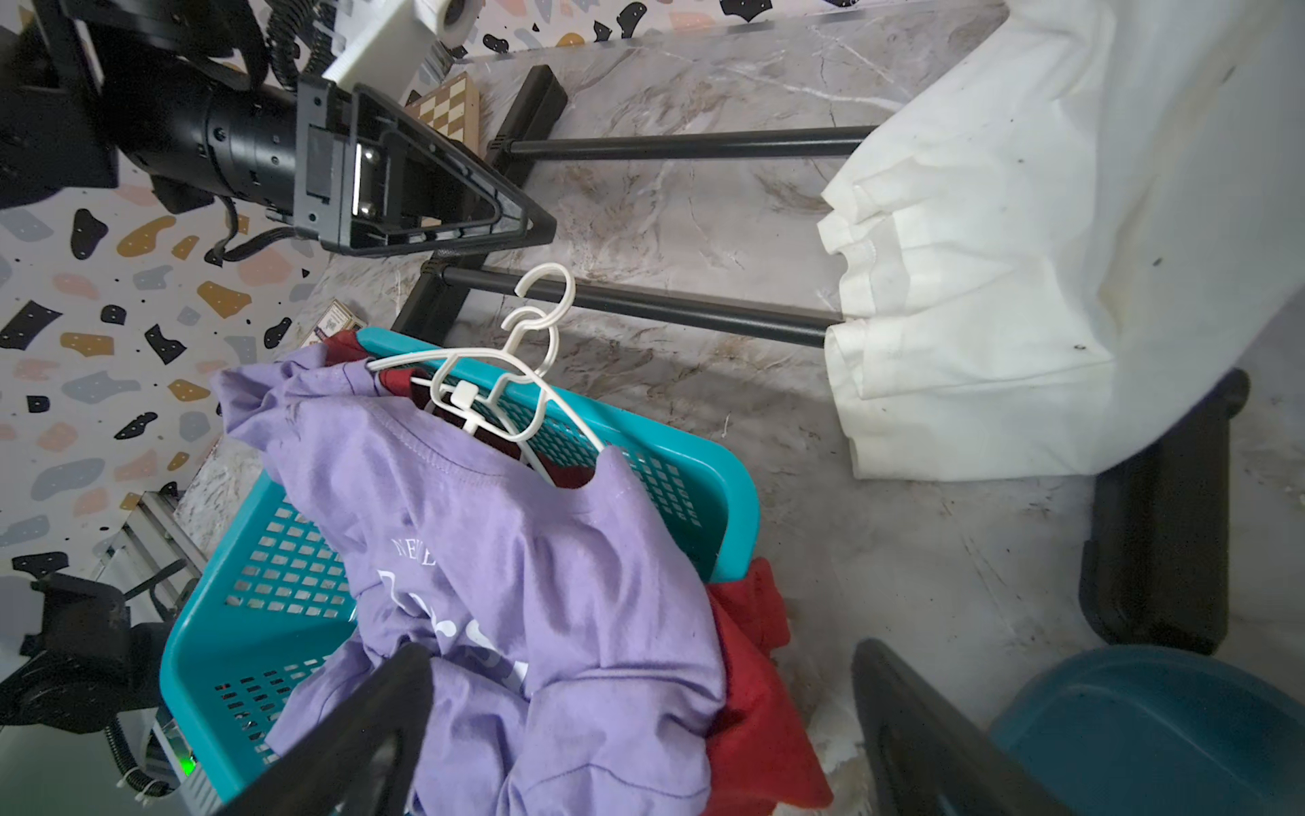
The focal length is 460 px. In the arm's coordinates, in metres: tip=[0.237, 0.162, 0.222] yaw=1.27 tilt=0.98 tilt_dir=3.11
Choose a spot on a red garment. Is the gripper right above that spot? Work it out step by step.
Red garment: pixel (763, 760)
Where the gripper would land: (733, 661)
Gap right in the picture ≈ 0.007 m
Gap up in the picture ≈ -0.028 m
Picture right, in the arm's axes = (cos(yaw), sin(yaw)) = (cos(1.27), sin(1.27)) = (0.296, 0.955)
Picture up, in the arm's axes = (-sin(yaw), cos(yaw)) = (-0.955, 0.296)
Move = gap right × picture right + gap up × picture up = 0.007 × (0.296, 0.955) + (-0.028) × (-0.955, 0.296) = (0.029, -0.002) m
New position = tip + move = (0.237, 0.162) + (0.029, -0.002) = (0.266, 0.160) m
Distance to move = √(0.029² + (-0.002)²) = 0.029 m
Lined up (within 0.02 m)? 0.029 ≥ 0.02, so no
